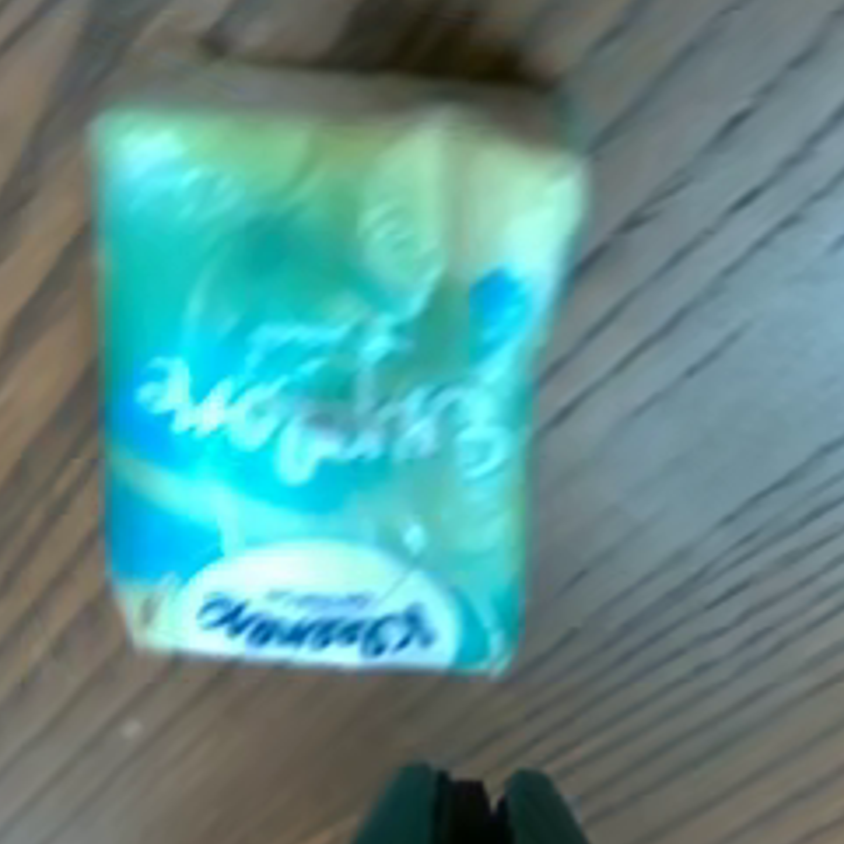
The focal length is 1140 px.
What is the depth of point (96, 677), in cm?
18.5
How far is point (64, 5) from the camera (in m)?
0.133
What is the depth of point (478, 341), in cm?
12.2
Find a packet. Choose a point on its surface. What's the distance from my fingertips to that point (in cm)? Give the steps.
Where the fingertips would meet: at (460, 822), depth ≈ 9.5 cm
Packet: at (341, 211), depth ≈ 11.5 cm
Ahead = object depth - fingertip depth = 11.5 - 9.5 = 2.0 cm
Right of the fingertips ≈ -1.2 cm
Down from the fingertips ≈ -5.5 cm
Total distance = sqrt(ahead^2 + right^2 + down^2) = sqrt(2.0^2 + (-1.2)^2 + (-5.5)^2) = 6.0 cm
